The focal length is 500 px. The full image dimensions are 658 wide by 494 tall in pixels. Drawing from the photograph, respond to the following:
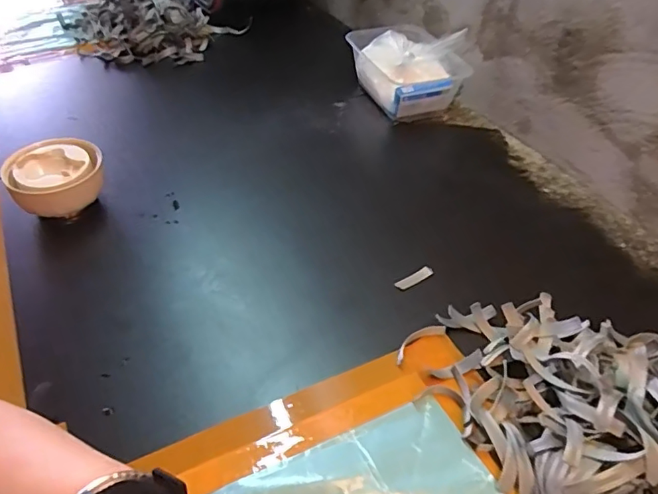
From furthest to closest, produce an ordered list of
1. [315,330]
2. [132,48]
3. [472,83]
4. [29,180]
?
1. [132,48]
2. [472,83]
3. [29,180]
4. [315,330]

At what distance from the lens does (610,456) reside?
12.27 inches

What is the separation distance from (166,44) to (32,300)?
0.537m

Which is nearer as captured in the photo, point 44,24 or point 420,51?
point 420,51

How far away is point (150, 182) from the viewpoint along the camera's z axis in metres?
0.545

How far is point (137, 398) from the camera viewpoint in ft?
1.161

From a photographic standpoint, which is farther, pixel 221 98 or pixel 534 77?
pixel 221 98

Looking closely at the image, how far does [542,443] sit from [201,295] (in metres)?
0.275

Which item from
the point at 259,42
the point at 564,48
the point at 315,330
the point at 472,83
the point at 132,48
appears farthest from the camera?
the point at 259,42

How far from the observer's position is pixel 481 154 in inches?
24.03

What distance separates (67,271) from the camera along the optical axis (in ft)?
1.453

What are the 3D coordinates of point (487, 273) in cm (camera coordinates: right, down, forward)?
(14.1, 2.4, 46.2)

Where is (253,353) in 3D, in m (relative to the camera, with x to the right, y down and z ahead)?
(-0.059, 0.082, 0.385)

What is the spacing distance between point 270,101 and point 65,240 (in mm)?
357

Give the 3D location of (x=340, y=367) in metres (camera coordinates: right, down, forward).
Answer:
(0.008, 0.091, 0.382)

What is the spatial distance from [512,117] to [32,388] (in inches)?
23.06

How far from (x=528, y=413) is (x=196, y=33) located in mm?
743

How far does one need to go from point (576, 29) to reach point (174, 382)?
1.660ft

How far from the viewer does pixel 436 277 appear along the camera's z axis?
0.454 m

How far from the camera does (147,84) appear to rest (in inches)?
29.20

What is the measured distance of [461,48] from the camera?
2.144 ft

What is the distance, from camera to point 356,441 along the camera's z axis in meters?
0.341
